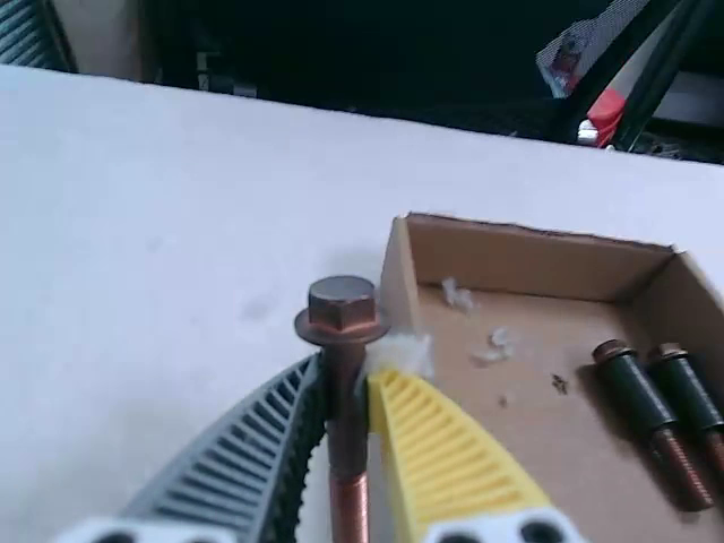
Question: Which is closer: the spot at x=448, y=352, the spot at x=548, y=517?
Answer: the spot at x=548, y=517

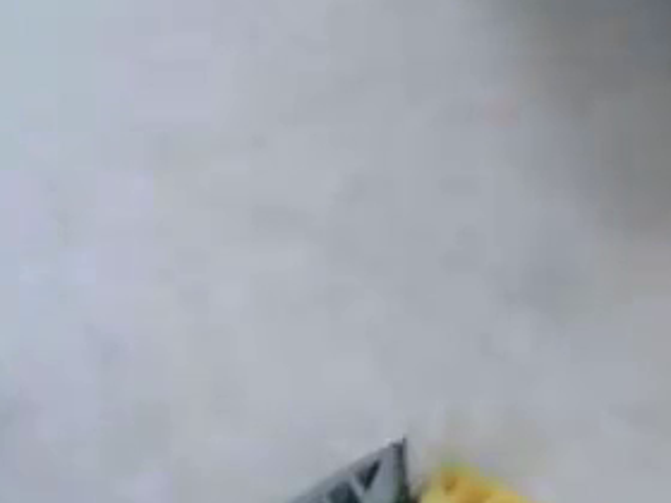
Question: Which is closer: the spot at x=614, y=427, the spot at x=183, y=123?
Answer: the spot at x=614, y=427

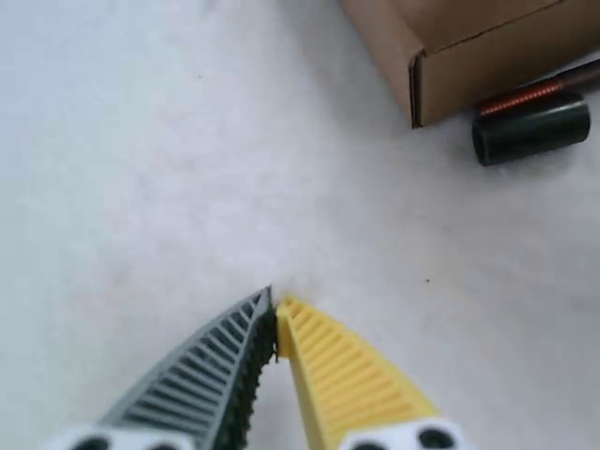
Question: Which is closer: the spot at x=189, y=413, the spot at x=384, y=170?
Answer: the spot at x=189, y=413

